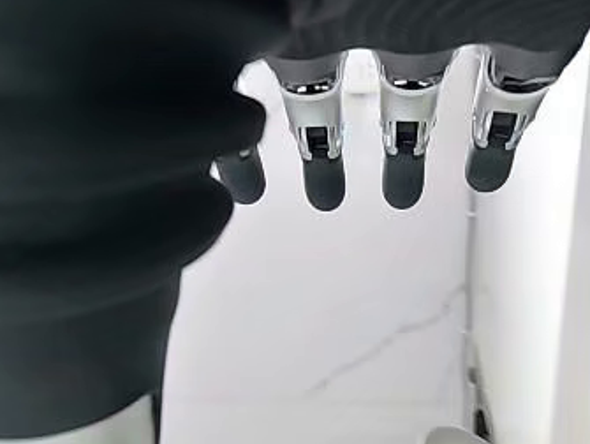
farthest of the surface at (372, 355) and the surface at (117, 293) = surface at (372, 355)
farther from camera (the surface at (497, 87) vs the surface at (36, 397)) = surface at (497, 87)
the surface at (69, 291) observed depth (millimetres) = 60
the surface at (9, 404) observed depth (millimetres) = 63
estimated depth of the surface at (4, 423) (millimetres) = 64
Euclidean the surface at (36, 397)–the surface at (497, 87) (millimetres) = 121
